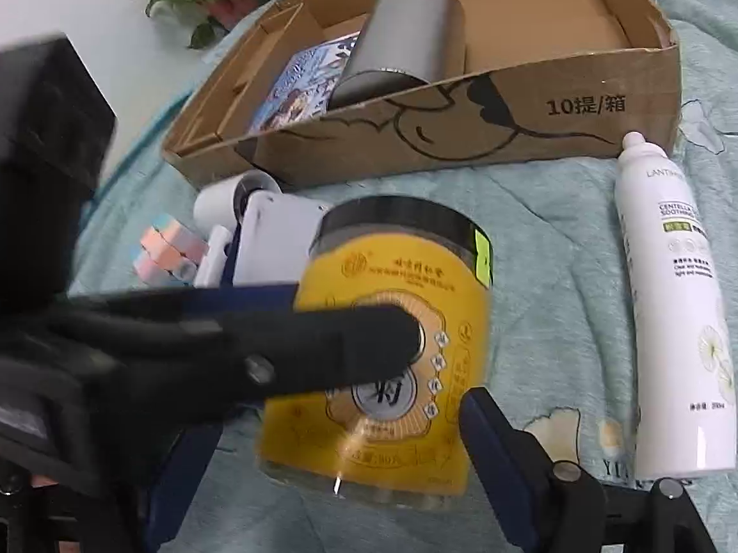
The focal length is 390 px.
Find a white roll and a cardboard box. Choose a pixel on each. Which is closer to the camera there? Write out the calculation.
White roll: at (219, 205), depth ≈ 29.1 cm
Cardboard box: at (578, 38), depth ≈ 24.0 cm
Comparison: 24.0 < 29.1
Answer: cardboard box
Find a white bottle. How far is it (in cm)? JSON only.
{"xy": [664, 248], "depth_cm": 12.2}
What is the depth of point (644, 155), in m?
0.15
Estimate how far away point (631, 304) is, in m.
0.15
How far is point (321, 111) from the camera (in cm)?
30.8
